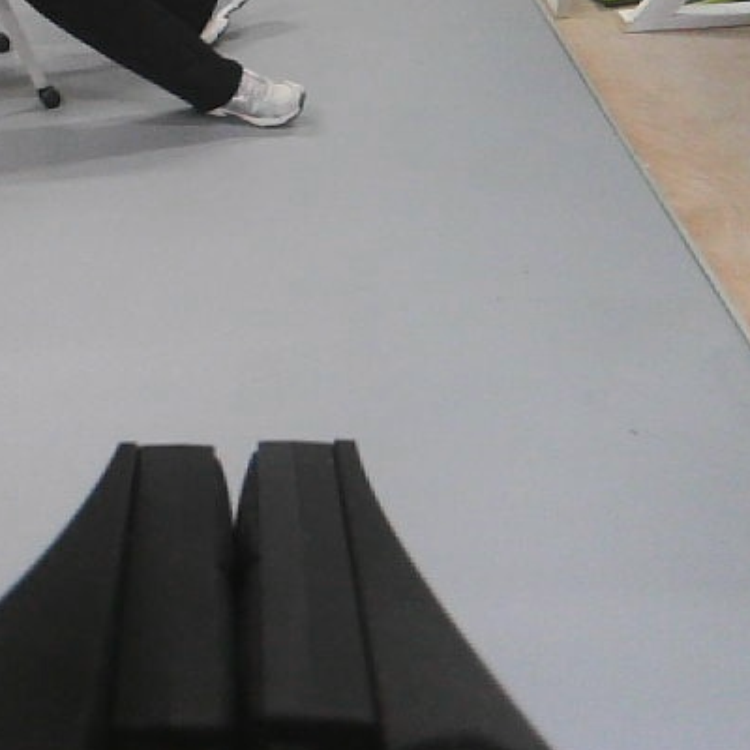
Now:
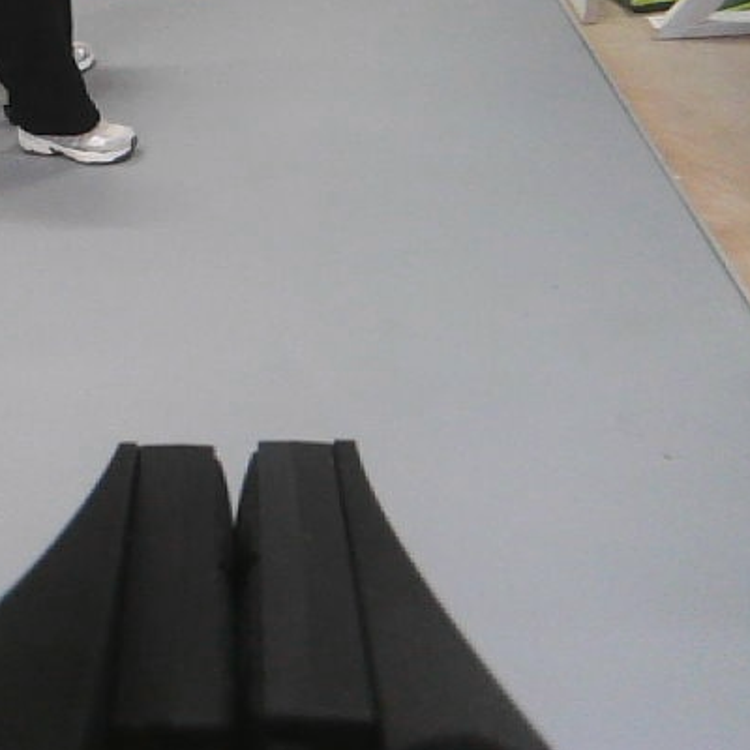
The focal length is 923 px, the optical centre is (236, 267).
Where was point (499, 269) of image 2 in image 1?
[473, 256]
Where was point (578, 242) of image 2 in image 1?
[550, 230]
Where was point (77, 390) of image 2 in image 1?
[60, 379]
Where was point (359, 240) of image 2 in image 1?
[336, 231]
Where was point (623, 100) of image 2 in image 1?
[594, 91]
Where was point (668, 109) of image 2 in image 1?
[638, 100]
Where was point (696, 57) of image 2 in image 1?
[665, 49]
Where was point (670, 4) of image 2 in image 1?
out of view
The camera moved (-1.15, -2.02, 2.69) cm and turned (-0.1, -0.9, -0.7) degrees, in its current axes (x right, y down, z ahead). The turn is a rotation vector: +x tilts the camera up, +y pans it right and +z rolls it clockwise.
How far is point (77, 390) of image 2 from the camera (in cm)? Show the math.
In image 1: (60, 379)
Lens distortion: small
With the camera's turn undone = (60, 379) rotated by (0.1, 0.9, 0.7) degrees = (74, 375)
Disparity in y = 375 - 390 = -15 px
Pixels from centre = 375 - 267 = 108 px
Depth = (focal length · move down - pixels from centre · move ahead) / disparity = (923 · (-2.02) - 108 · 2.69) / (-15) = (-1864.46 - 290.52) / (-15) = -2154.98 / (-15) = 143.7 cm
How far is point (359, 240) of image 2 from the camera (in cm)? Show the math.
In image 1: (336, 231)
Lens distortion: small
With the camera's turn undone = (336, 231) rotated by (0.1, 0.9, 0.7) degrees = (351, 231)
Disparity in y = 231 - 240 = -9 px, too small to triangulate
Estimated depth ≈ 172.9 cm
